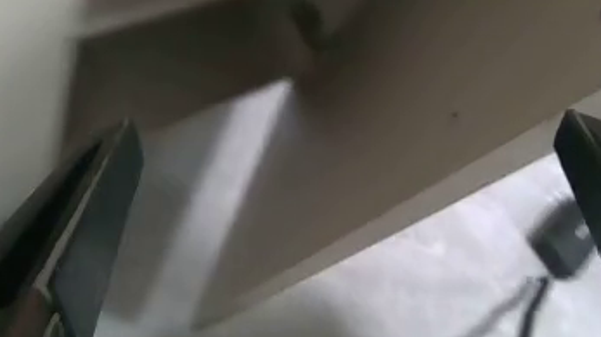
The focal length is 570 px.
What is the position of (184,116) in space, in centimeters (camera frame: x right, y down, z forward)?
(-15.3, -6.9, 74.6)

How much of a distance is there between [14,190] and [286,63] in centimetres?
42.9

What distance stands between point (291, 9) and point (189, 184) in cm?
29.9

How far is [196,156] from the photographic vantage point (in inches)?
34.33

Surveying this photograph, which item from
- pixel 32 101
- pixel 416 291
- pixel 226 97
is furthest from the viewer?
pixel 416 291

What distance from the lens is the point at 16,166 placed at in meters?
0.526

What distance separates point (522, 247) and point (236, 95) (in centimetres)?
66.7

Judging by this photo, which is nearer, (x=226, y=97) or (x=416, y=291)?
(x=226, y=97)

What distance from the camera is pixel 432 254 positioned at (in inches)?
39.65

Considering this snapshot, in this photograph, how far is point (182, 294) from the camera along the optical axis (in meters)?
0.784

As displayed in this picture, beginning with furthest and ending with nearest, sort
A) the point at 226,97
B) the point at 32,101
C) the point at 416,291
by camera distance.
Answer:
the point at 416,291, the point at 226,97, the point at 32,101

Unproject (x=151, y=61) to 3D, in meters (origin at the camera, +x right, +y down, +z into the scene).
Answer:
(-0.199, -0.144, 0.752)

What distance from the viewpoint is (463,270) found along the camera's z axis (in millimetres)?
1025

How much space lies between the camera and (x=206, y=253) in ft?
2.695

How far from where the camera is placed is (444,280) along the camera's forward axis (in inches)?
39.22

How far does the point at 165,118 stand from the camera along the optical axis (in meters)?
0.732

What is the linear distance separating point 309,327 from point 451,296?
289mm

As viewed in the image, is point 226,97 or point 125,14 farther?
point 226,97

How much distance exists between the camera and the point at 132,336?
73.3 cm

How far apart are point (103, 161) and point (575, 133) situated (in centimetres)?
9.6

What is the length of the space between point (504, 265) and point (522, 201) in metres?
0.163

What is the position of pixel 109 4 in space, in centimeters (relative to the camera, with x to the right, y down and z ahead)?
(-14.8, -12.9, 43.7)
